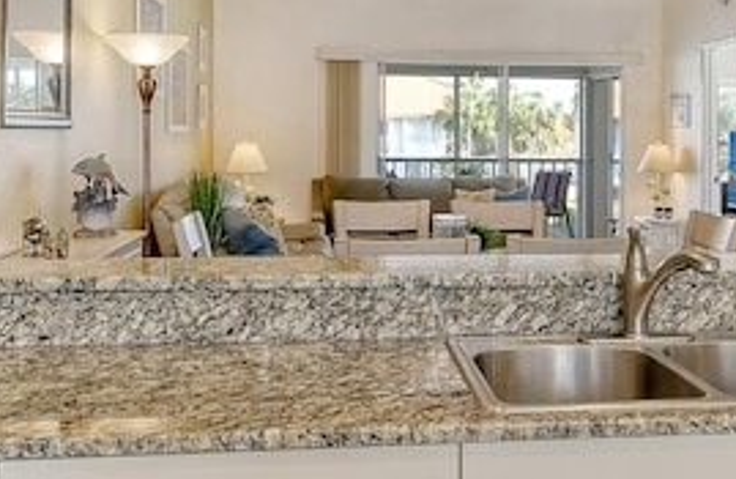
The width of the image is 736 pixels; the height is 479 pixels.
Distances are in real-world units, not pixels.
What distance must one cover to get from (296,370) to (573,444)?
514 millimetres

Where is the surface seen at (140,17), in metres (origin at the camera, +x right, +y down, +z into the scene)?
(-1.18, -1.17, 4.80)

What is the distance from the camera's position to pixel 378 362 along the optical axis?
1.65 meters

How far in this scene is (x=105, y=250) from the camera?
3366 millimetres

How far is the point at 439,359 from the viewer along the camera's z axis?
1656mm

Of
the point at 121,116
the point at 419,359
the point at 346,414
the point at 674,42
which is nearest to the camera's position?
the point at 346,414

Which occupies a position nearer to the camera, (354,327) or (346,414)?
(346,414)

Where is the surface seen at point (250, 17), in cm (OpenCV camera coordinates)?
(-96, -184, 748)

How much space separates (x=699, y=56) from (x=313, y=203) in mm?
3359

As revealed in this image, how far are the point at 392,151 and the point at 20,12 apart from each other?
16.5ft

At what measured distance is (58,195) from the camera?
3.63 metres

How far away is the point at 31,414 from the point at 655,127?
715 cm

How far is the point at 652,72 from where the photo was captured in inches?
303

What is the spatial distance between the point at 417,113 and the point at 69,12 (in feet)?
15.1

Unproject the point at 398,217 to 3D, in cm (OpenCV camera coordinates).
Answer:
(21, -15, 588)

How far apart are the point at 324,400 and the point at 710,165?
6.17 metres

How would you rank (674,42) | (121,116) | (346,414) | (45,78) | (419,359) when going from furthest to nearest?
(674,42), (121,116), (45,78), (419,359), (346,414)

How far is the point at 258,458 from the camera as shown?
51.2 inches

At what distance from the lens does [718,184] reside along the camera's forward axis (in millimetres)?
6650

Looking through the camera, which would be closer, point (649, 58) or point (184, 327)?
point (184, 327)

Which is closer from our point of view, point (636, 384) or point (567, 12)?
point (636, 384)

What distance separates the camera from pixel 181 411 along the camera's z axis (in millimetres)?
1387

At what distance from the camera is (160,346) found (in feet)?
5.92
